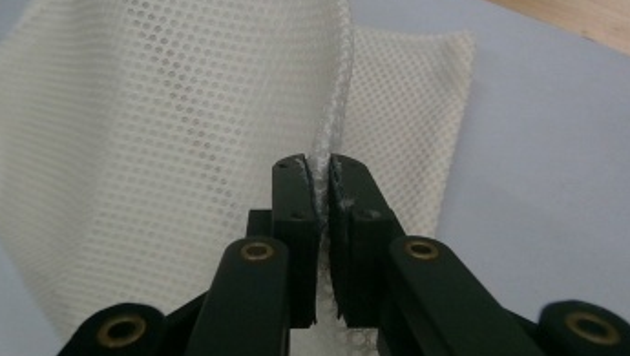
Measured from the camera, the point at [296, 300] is 8.0 cm away.
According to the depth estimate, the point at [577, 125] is 20.1 cm from the camera.
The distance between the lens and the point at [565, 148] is 19.6 cm.
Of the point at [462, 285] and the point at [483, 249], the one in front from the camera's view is the point at [462, 285].
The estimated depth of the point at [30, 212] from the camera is 19.2 cm.
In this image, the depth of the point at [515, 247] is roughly 17.9 cm.
